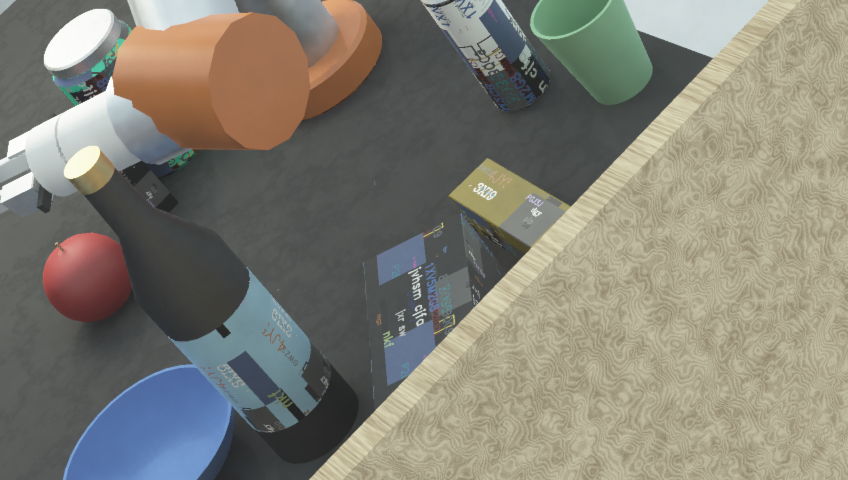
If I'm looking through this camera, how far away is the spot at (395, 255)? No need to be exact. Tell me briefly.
About 1.6 metres from the camera.

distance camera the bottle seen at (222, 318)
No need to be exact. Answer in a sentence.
I'd estimate 1.5 metres.

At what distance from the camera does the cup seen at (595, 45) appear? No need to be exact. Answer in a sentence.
The depth is 1.7 metres.

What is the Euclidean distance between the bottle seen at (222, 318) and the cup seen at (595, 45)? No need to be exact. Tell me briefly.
About 0.4 metres.

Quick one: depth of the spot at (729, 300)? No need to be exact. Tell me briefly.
Estimated at 1.2 metres.

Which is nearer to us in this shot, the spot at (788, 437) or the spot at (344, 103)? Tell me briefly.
Looks like the spot at (788, 437).

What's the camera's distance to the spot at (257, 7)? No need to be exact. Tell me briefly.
Looks like 1.9 metres.

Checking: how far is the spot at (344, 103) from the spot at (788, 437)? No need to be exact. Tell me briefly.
About 0.8 metres apart.

